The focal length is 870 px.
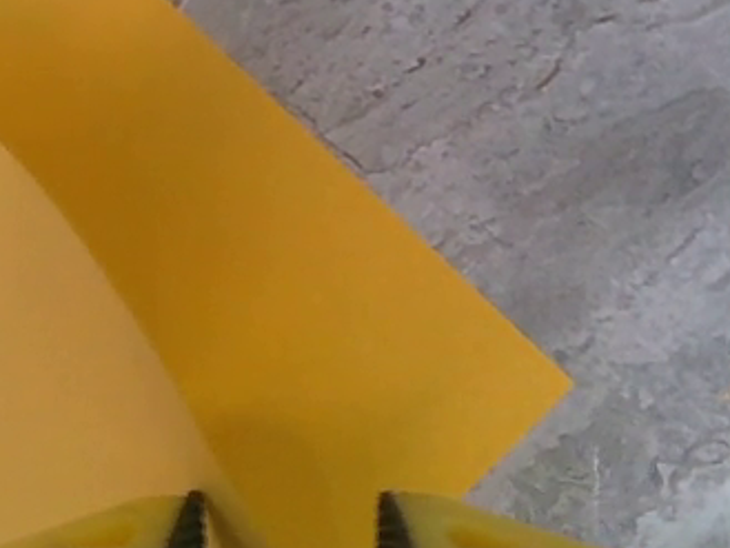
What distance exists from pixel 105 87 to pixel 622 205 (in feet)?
0.290

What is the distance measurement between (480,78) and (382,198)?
25 mm

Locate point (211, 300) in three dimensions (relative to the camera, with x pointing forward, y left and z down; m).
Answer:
(0.142, 0.025, 0.004)

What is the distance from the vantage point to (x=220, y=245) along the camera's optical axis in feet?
0.471

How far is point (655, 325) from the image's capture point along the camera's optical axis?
0.134 metres

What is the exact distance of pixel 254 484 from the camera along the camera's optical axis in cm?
13.9

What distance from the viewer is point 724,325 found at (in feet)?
0.434

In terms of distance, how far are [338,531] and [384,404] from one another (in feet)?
0.067

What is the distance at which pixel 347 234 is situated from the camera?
0.141 metres

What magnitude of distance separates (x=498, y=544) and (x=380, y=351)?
6.1cm

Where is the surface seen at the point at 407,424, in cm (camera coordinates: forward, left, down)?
(13.7, -0.6, 2.3)

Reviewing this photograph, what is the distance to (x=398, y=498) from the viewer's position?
0.088 m

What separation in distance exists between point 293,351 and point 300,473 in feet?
0.062

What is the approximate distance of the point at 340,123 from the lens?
143 millimetres

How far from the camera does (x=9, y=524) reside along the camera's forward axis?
143mm

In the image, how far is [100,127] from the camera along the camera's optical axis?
14.8 centimetres

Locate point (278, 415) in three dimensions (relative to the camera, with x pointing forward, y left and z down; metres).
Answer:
(0.139, 0.014, 0.022)

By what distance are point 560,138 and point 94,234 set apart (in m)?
0.078
